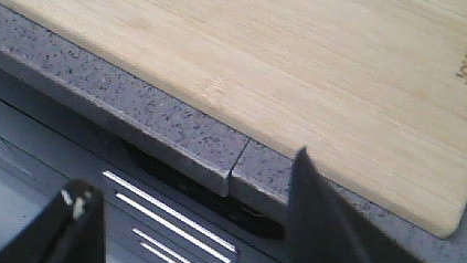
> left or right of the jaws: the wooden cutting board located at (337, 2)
Right.
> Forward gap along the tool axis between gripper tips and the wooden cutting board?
Approx. 24.2cm.
